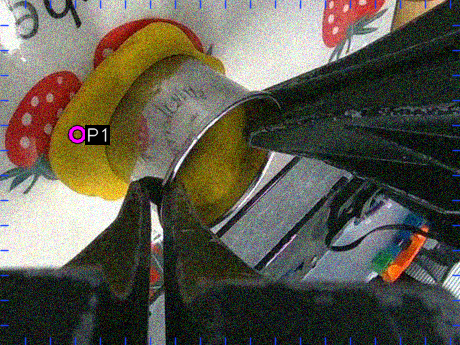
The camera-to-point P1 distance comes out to 5.7 inches.
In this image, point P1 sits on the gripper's left.
